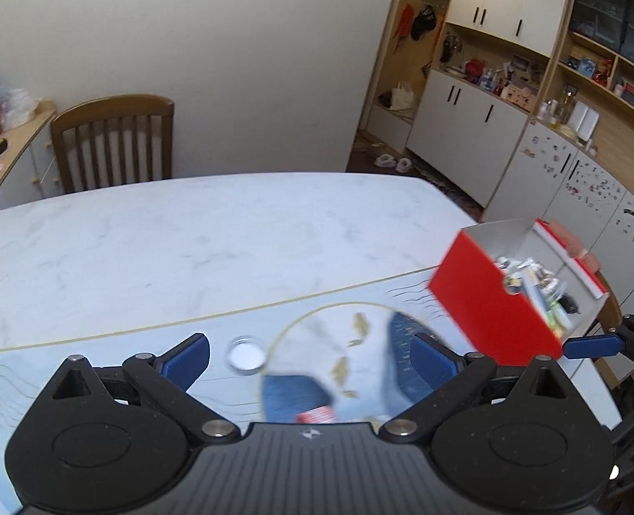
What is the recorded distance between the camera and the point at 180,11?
2.381 ft

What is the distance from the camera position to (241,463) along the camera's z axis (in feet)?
0.151

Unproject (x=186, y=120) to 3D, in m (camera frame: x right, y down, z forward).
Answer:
(-0.489, -0.519, 1.025)

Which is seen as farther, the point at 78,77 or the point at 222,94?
the point at 222,94

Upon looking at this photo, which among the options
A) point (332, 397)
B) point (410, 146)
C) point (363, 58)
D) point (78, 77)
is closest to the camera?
point (332, 397)

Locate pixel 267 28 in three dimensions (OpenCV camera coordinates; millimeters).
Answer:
(-176, -847, 913)

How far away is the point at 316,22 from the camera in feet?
3.166

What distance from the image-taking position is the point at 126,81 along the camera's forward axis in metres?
0.802

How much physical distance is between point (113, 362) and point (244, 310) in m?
0.162

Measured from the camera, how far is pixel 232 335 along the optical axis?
322mm

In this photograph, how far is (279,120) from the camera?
1.217 meters

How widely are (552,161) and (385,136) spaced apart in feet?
5.674

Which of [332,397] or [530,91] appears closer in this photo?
[332,397]

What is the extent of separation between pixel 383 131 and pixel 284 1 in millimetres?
2248

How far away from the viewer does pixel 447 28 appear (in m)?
1.934

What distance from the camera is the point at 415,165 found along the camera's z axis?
8.890 feet

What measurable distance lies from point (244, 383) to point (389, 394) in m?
0.152

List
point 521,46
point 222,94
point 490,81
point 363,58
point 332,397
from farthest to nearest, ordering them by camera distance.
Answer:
1. point 490,81
2. point 521,46
3. point 363,58
4. point 222,94
5. point 332,397

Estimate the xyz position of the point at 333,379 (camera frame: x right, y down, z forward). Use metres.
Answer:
(0.017, 0.127, 0.308)

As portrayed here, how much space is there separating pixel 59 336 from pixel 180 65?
99.8cm

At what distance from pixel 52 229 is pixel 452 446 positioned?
55.1cm

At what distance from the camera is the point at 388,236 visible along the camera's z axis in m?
0.521

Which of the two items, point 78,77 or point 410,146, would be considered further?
point 410,146
